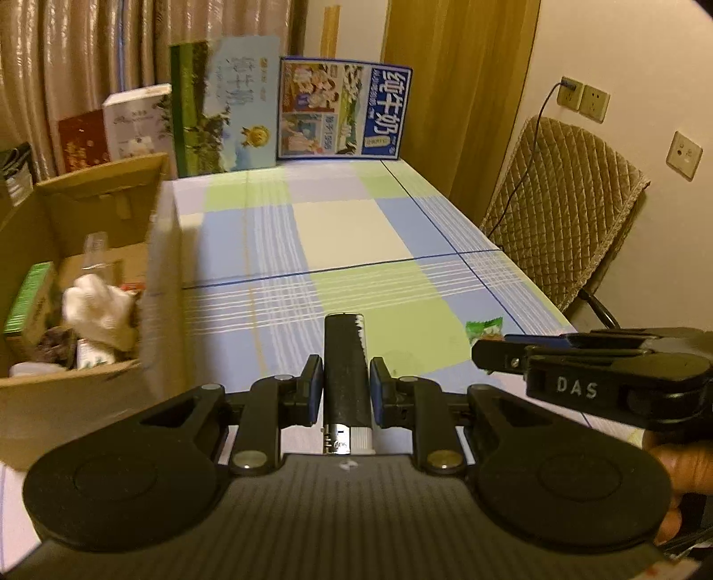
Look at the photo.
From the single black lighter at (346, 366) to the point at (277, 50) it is 57.9 cm.
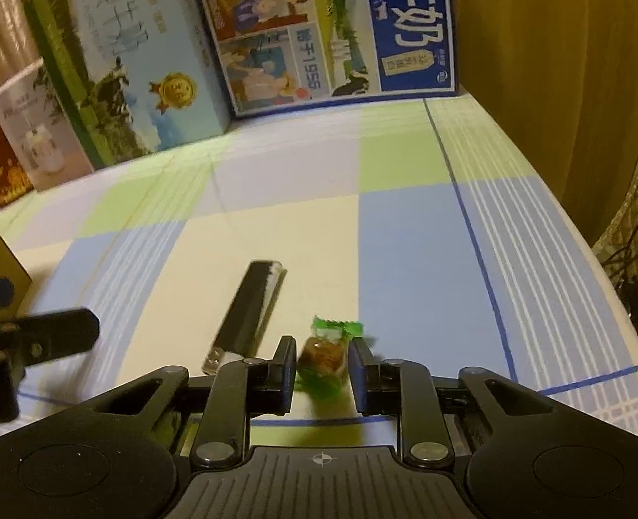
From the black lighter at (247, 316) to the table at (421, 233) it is 12.4 cm.
